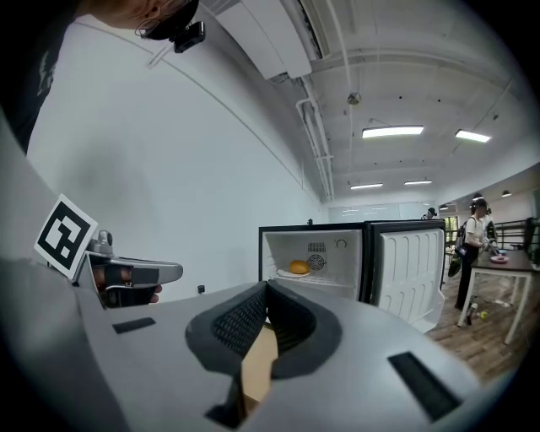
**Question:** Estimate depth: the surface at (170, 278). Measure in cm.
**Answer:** Approximately 12.4 cm.

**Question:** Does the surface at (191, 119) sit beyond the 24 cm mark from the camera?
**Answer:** Yes.

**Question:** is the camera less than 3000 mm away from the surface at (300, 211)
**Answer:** Yes.

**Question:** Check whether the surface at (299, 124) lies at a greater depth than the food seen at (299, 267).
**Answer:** Yes.

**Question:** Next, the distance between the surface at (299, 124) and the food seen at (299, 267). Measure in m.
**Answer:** Approximately 2.639 m.

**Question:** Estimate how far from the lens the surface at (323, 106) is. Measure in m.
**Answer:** Approximately 1.808 m.

